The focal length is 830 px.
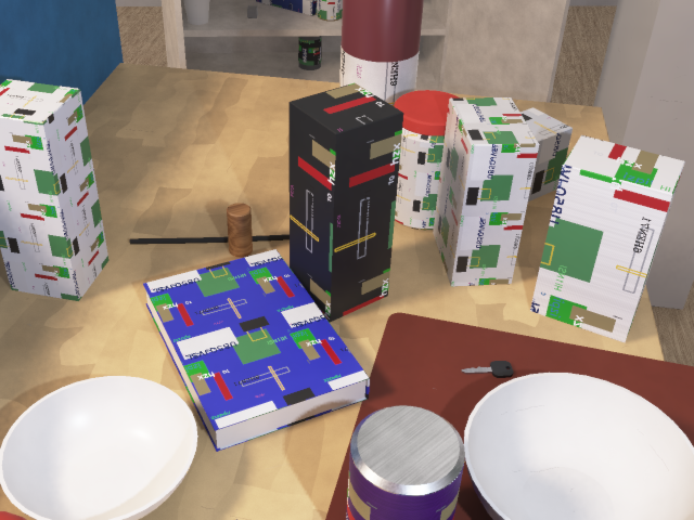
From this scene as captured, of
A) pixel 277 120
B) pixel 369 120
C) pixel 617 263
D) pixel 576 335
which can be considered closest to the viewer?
pixel 369 120

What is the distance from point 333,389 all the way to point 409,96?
1.163ft

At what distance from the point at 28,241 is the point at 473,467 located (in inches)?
17.76

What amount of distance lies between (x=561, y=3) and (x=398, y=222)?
1.210 meters

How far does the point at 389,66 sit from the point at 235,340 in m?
0.362

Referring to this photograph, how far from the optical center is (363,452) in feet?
1.734

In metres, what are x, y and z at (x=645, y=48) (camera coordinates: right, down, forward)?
(0.646, -0.459, 1.803)

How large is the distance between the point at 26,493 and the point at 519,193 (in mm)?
492

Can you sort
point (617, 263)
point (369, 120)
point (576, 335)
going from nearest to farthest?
point (369, 120) < point (617, 263) < point (576, 335)

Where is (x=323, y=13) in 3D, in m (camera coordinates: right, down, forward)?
(-0.063, -0.665, 2.248)

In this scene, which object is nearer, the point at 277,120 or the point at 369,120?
the point at 369,120

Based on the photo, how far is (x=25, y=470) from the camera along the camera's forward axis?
61.7 centimetres

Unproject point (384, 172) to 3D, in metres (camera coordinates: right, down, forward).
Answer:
(0.033, -0.077, 0.731)

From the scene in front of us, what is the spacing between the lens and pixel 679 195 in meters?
1.985

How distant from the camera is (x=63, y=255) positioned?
0.771m

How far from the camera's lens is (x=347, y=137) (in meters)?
0.681

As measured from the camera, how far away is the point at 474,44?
2188 millimetres

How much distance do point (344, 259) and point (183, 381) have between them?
0.586 ft

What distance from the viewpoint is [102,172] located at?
0.994m

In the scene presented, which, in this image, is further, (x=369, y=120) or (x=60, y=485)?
(x=369, y=120)

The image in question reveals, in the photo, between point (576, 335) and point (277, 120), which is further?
point (277, 120)

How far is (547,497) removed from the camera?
0.635m

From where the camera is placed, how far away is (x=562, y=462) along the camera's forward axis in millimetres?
662
